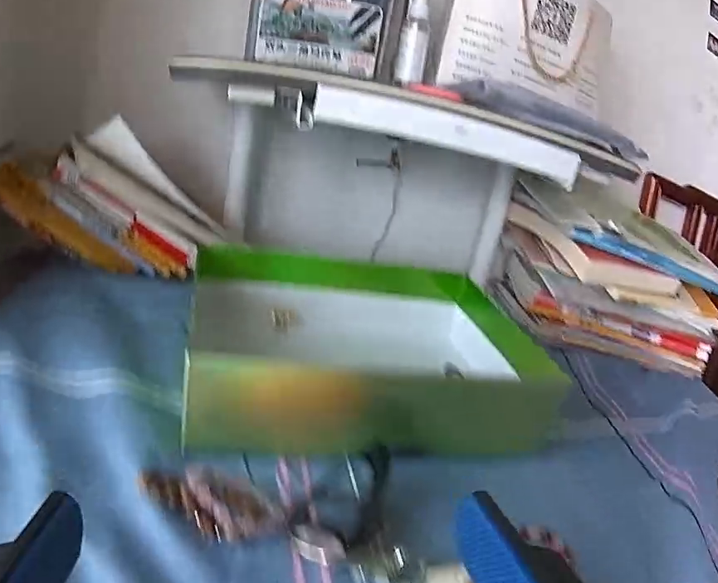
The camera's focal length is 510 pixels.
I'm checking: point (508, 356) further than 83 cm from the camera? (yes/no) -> No
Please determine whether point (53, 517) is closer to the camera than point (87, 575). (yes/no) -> Yes
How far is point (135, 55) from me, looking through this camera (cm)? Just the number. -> 56.6
